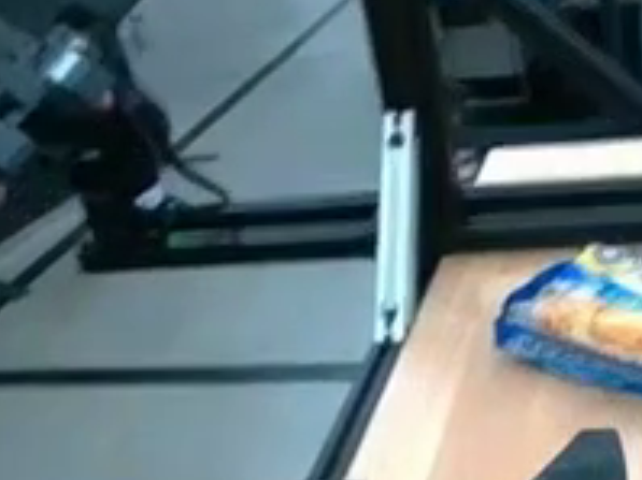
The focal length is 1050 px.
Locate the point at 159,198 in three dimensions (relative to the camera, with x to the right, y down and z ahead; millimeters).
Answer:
(-113, -30, 820)

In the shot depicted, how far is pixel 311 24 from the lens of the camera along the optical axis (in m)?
4.70

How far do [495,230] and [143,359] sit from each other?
1910 millimetres

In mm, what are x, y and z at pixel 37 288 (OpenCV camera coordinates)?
(-737, 136, 3053)

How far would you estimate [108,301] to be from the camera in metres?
2.87

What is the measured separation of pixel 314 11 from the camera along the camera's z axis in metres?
4.85

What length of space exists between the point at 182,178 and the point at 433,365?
305 millimetres

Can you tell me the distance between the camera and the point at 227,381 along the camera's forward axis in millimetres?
2332

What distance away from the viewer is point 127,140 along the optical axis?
77.2cm

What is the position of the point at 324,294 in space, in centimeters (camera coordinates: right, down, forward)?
(2.0, 13.6, 261.6)

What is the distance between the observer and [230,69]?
14.179ft

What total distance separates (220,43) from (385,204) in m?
4.10

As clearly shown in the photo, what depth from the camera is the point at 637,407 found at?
0.53 m

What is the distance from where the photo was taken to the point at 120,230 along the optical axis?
32.16 inches

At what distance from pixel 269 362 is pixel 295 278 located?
0.40 metres

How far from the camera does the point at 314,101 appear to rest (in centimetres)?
383.2
